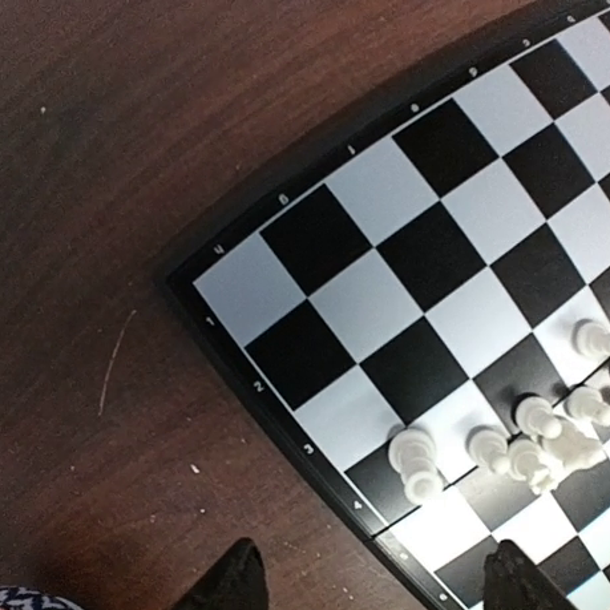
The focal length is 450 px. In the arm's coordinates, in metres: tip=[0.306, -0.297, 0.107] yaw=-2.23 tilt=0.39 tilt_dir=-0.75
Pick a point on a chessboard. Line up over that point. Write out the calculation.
Chessboard: at (402, 285)
Where the gripper would land: (367, 456)
Error right in the picture ≈ 0.013 m
Error up in the picture ≈ 0.068 m
Picture right, in the arm's axes = (cos(yaw), sin(yaw)) = (cos(-2.23), sin(-2.23)) = (-0.612, -0.790)
Picture up, in the arm's axes = (-sin(yaw), cos(yaw)) = (0.790, -0.612)
Move = error right × picture right + error up × picture up = 0.013 × (-0.612, -0.790) + 0.068 × (0.790, -0.612) = (0.046, -0.052) m
New position = tip + move = (0.306, -0.297) + (0.046, -0.052) = (0.352, -0.349) m
Length of the move = √(0.046² + (-0.052)²) = 0.069 m
Already lined up (within 0.02 m)? 0.069 ≥ 0.02, so no
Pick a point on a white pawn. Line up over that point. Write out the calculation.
White pawn: at (585, 404)
Where the gripper would land: (367, 456)
Error right in the picture ≈ 0.088 m
Error up in the picture ≈ 0.022 m
Picture right, in the arm's axes = (cos(yaw), sin(yaw)) = (cos(-2.23), sin(-2.23)) = (-0.612, -0.790)
Picture up, in the arm's axes = (-sin(yaw), cos(yaw)) = (0.790, -0.612)
Move = error right × picture right + error up × picture up = 0.088 × (-0.612, -0.790) + 0.022 × (0.790, -0.612) = (-0.036, -0.083) m
New position = tip + move = (0.306, -0.297) + (-0.036, -0.083) = (0.270, -0.380) m
Length of the move = √((-0.036)² + (-0.083)²) = 0.090 m
Already lined up (within 0.02 m)? 0.090 ≥ 0.02, so no
